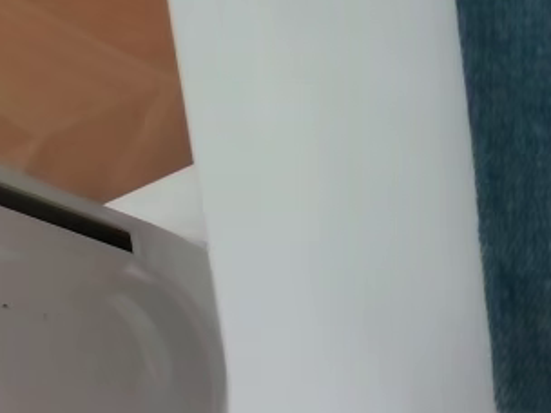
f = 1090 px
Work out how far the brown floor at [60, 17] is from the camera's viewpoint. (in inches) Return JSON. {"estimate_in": 51.6}
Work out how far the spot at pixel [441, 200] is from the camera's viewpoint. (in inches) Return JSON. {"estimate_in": 10.0}
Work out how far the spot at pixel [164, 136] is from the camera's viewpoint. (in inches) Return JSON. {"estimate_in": 46.7}
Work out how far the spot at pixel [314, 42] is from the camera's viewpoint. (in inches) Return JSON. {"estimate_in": 10.5}
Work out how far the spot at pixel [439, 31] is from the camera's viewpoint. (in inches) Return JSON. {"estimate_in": 10.4}
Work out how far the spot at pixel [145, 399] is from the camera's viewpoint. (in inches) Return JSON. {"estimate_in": 24.9}
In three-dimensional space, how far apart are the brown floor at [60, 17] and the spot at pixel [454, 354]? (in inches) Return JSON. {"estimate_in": 44.8}
